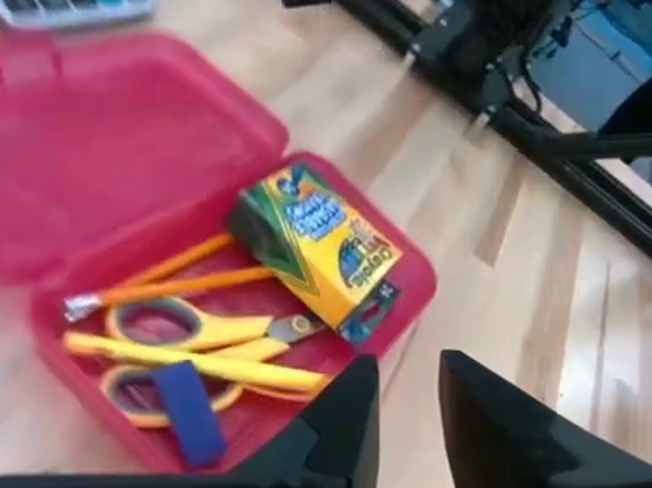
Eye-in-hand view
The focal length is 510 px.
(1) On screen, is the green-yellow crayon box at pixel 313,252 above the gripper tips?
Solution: Yes.
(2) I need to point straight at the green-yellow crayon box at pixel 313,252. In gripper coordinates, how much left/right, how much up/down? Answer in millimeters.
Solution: 39 mm to the left, 29 mm down.
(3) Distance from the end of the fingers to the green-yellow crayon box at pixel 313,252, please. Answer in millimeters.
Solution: 203 mm.
